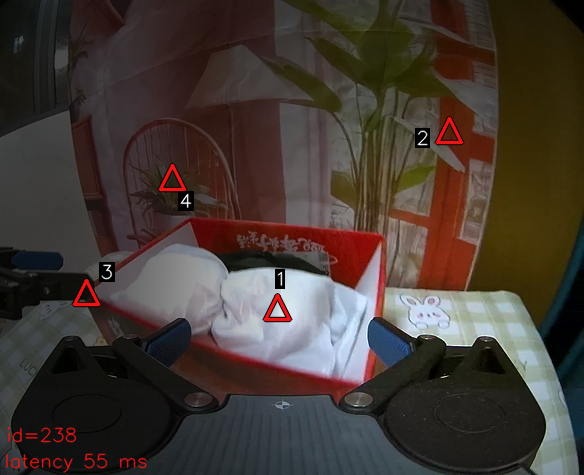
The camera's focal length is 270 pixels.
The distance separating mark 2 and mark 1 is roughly 39.6 cm.
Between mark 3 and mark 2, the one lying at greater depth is mark 2.
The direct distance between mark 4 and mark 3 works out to 52.9 cm.
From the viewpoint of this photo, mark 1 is 24.4 cm away.
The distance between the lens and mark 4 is 64.7 cm.
